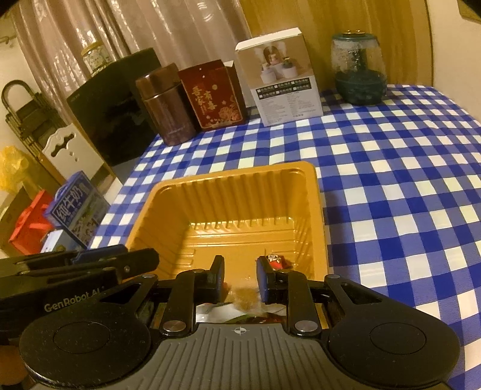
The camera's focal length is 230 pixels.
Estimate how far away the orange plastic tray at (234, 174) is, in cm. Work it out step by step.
True span ≈ 13.5 cm
Opposite edges: (219, 172), (230, 284)
Apparent span = sqrt((230 - 219)^2 + (284 - 172)^2) = 113 px
Depth = focal length * true span / apparent span = 230 * 13.5 / 113 = 27.5 cm
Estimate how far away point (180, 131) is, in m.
0.51
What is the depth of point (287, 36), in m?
0.31
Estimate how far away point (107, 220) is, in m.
0.39
